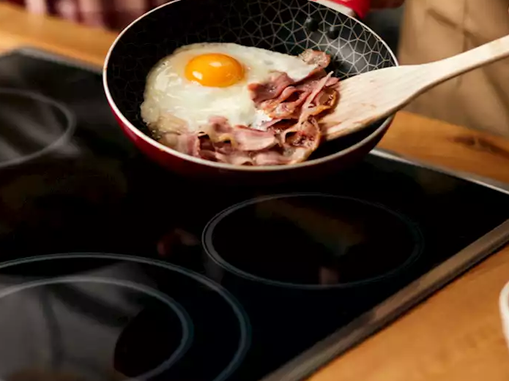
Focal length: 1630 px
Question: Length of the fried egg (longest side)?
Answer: 127 millimetres

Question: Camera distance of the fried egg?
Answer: 1175 millimetres

